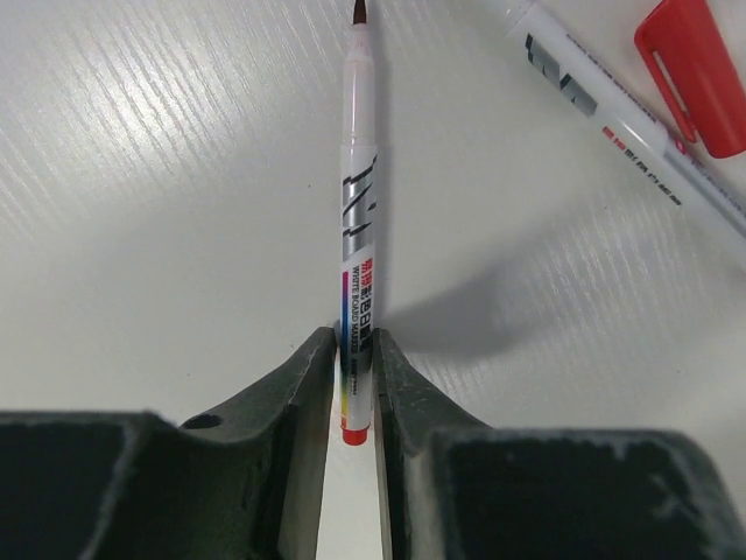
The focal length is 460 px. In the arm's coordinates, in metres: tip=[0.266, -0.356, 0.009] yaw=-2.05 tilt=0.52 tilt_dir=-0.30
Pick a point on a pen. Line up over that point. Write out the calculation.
Pen: pixel (358, 117)
Where the gripper would land: (375, 340)
Error right in the image ≈ -0.003 m
Error up in the image ≈ 0.068 m
Image right, in the arm's axes = (cos(yaw), sin(yaw)) = (cos(-2.05), sin(-2.05)) = (-0.461, -0.887)
Image up, in the arm's axes = (-sin(yaw), cos(yaw)) = (0.887, -0.461)
Move = error right × image right + error up × image up = -0.003 × (-0.461, -0.887) + 0.068 × (0.887, -0.461) = (0.062, -0.029) m
Goal = tip + move = (0.266, -0.356) + (0.062, -0.029) = (0.328, -0.385) m
Length of the move = √(0.062² + (-0.029)²) = 0.068 m
Lined up already (within 0.02 m)? 0.068 ≥ 0.02, so no
